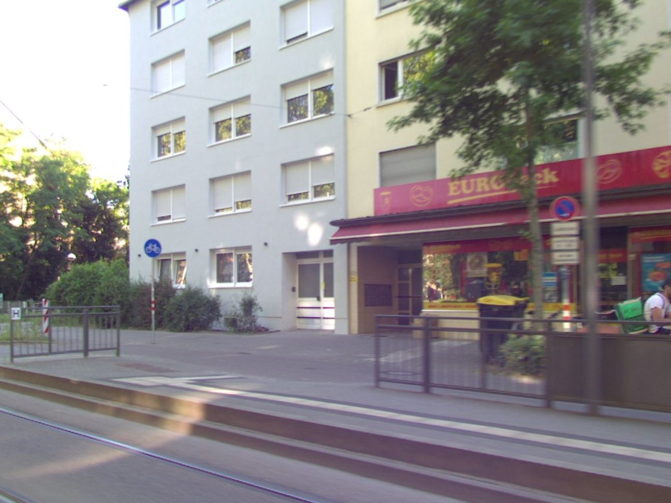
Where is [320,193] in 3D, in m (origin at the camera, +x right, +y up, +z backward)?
(-0.57, 1.98, -20.63)

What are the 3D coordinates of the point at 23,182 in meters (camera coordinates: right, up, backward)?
(-25.28, 5.52, -45.12)

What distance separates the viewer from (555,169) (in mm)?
14870

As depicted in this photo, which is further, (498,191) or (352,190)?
(352,190)

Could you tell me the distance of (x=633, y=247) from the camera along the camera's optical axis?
14759mm

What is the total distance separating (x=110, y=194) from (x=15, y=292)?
11.2 metres

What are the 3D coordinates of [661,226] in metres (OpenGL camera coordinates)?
(7.48, 0.53, -14.26)

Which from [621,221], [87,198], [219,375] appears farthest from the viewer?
[87,198]

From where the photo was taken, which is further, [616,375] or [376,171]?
[376,171]

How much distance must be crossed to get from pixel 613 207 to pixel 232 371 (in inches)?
365

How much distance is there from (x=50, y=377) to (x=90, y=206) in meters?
43.0

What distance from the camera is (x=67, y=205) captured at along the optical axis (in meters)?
44.9

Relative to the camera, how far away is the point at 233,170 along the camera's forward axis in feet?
73.9

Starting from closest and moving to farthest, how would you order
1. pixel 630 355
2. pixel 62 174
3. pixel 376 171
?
pixel 630 355, pixel 376 171, pixel 62 174

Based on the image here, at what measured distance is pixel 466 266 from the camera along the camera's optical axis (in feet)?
59.4

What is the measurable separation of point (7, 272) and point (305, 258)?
40.2m

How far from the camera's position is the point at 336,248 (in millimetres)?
19393

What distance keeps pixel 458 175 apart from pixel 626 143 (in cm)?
422

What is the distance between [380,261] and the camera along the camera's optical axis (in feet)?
66.5

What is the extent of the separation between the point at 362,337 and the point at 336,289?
1952 mm

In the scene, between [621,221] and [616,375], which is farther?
[621,221]

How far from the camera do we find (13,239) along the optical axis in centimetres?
3971

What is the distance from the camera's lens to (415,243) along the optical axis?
18180 millimetres
